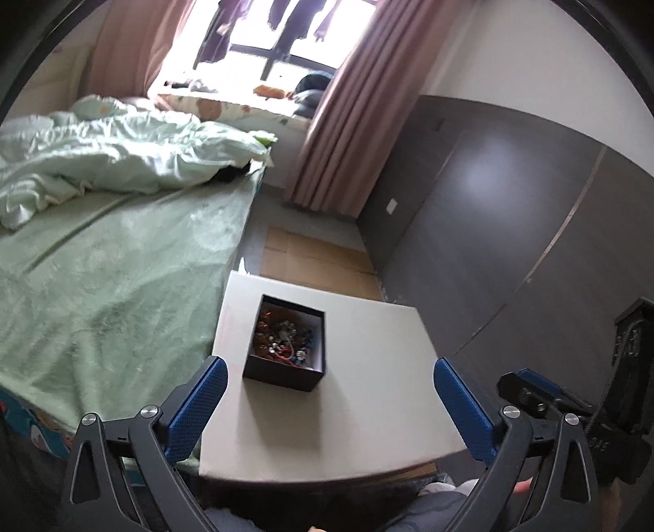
[INFO] dark wall (x, y): column 511, row 244
[INFO] farther from lens, point column 242, row 133 or the white table near column 367, row 408: point column 242, row 133
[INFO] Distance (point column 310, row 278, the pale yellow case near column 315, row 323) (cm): not in the image
[INFO] camera range to the small black open box (cm): 35
[INFO] depth reading for point column 489, row 305 (cm): 73
